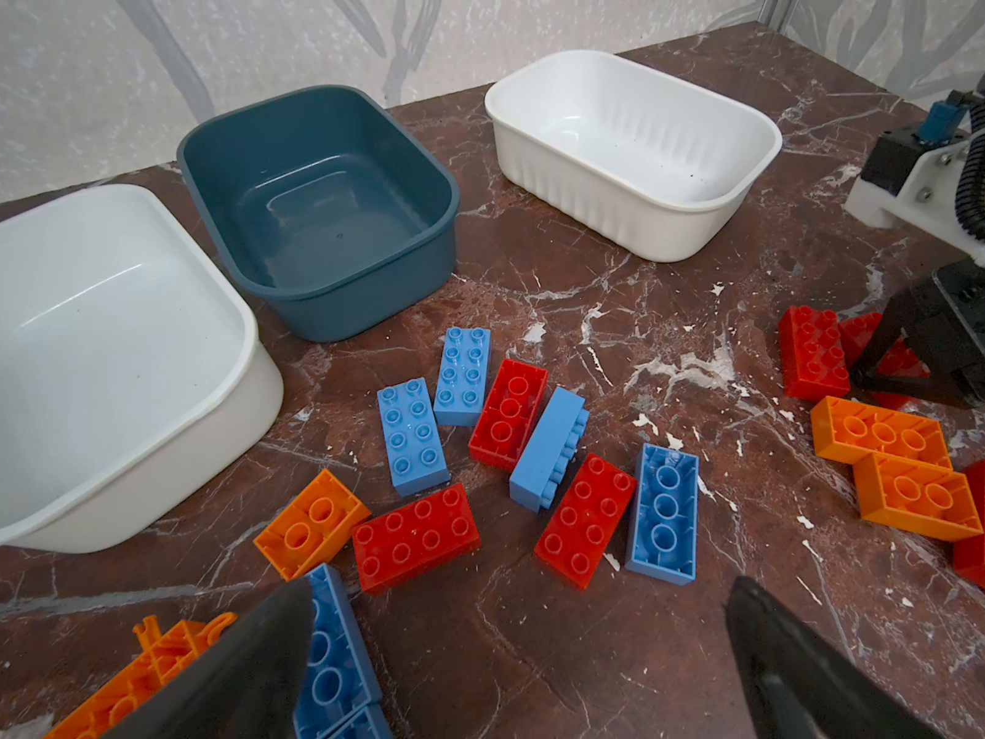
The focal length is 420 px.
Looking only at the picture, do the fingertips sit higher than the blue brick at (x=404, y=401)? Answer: No
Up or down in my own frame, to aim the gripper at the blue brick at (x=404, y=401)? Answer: Down
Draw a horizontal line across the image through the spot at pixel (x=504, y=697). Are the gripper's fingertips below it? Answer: No
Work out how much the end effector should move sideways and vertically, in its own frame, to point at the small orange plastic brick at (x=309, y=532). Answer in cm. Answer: Left by 11.0 centimetres, then down by 8.5 centimetres
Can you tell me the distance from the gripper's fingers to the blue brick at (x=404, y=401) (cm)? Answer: 19.1 centimetres
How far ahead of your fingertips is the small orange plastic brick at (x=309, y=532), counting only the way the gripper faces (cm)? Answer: 10.1 centimetres
